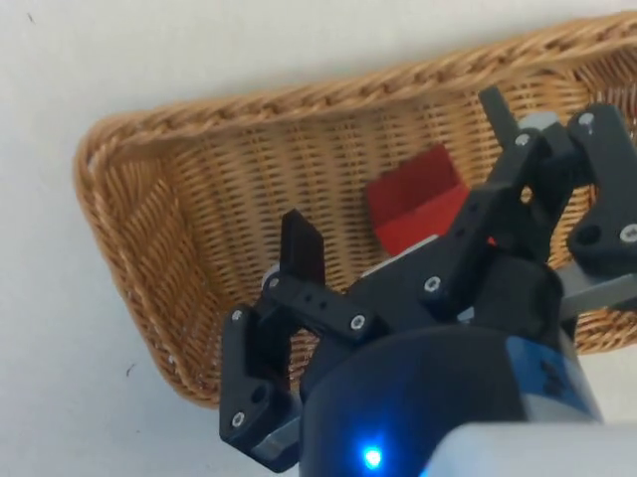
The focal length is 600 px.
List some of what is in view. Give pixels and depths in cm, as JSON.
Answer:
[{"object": "basket", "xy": [159, 229], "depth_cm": 33.7}, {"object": "cube", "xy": [413, 199], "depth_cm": 31.5}]

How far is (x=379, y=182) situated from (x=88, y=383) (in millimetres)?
269

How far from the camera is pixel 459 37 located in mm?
318

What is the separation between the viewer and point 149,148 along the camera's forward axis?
302mm

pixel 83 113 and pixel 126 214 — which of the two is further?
pixel 83 113

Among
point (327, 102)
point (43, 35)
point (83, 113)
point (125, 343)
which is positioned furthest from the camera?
point (125, 343)

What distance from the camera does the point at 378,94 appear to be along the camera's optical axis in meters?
0.273

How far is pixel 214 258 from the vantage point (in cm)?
37.5

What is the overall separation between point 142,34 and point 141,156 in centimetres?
6.2

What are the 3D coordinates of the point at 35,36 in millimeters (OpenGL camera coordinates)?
(-143, 107, -307)

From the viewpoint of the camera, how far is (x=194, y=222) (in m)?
0.359

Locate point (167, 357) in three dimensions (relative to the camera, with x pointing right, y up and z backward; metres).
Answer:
(-0.089, -0.063, -0.352)

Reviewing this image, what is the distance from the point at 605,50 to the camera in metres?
0.270

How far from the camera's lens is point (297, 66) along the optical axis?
0.322 metres

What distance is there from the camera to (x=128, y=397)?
1.513 ft

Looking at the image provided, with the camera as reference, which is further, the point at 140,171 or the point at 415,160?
the point at 415,160

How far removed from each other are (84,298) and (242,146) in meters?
0.161

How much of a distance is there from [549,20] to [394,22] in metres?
0.081
